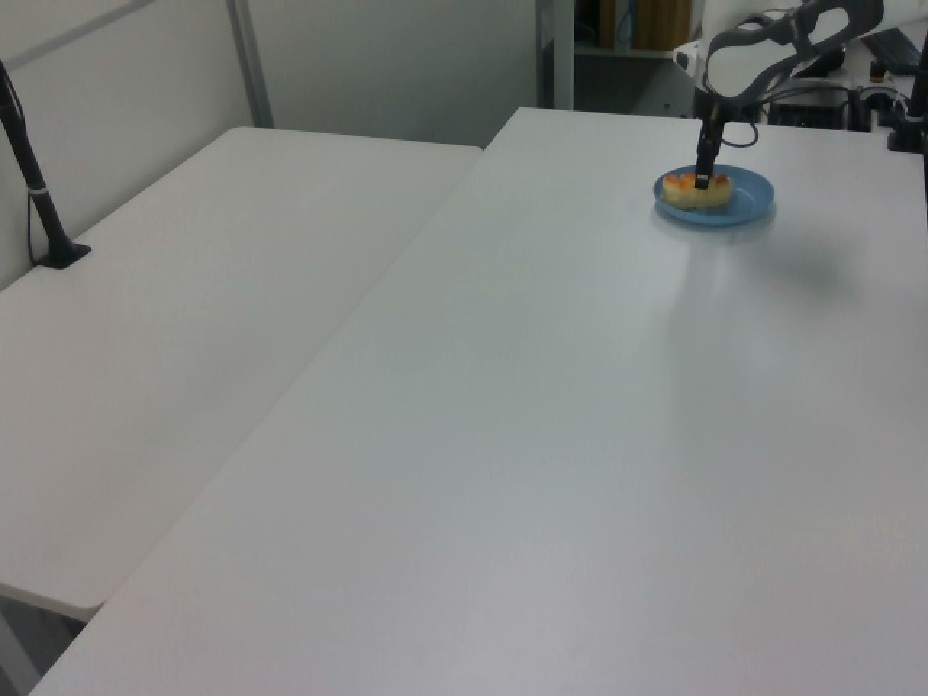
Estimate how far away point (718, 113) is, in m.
1.357
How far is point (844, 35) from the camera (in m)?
1.056
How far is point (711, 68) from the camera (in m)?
1.195
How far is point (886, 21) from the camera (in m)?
1.030
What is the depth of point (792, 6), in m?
1.199
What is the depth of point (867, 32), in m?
1.047
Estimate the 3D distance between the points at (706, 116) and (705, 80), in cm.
6.3
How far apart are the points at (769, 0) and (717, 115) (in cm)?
19.6
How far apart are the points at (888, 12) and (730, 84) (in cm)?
21.2
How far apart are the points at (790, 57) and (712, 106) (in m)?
0.241
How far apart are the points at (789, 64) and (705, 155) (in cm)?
27.0
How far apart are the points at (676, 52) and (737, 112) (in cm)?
13.2
